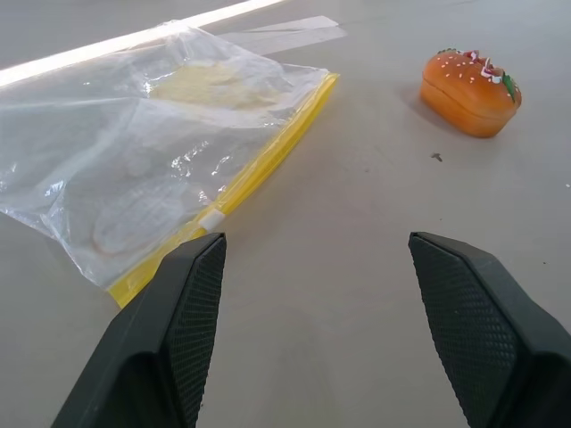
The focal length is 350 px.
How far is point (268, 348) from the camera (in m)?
0.124
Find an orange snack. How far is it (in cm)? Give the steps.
Location: (470, 93)
Endpoints: (431, 60), (507, 120)
Span in the image = sqrt((507 - 431)^2 + (120 - 60)^2) = 97 px
Actual span: about 6.9 cm
Depth = focal length * actual span / span in the image = 350 * 6.9 / 97 = 24.9 cm
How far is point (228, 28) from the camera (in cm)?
34.4
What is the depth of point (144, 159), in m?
0.193
